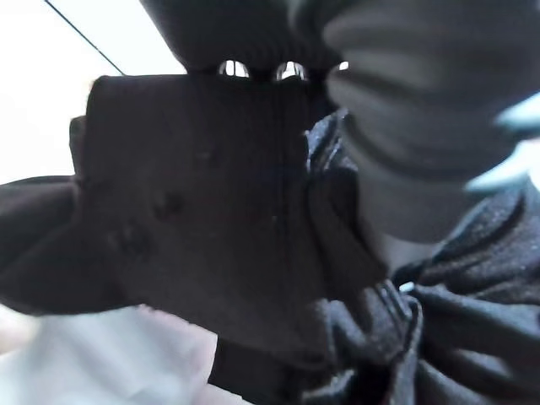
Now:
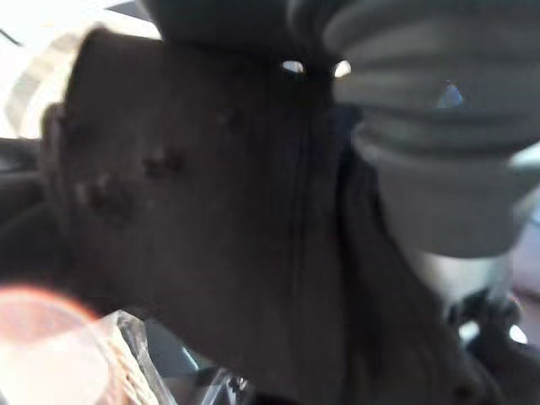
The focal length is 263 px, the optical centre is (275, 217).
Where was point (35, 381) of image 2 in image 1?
out of view
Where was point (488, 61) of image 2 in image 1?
on the gripper
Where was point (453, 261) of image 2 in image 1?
on the gripper
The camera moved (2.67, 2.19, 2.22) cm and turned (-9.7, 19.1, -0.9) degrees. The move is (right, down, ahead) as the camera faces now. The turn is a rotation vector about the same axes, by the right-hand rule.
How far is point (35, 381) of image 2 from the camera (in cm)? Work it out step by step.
Match in image 1: out of view, so can't triangulate
Estimated depth ≈ 13.1 cm
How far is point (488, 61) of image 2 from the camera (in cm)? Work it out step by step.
Match in image 1: it moves with the camera, so can't triangulate
Estimated depth ≈ 3.9 cm
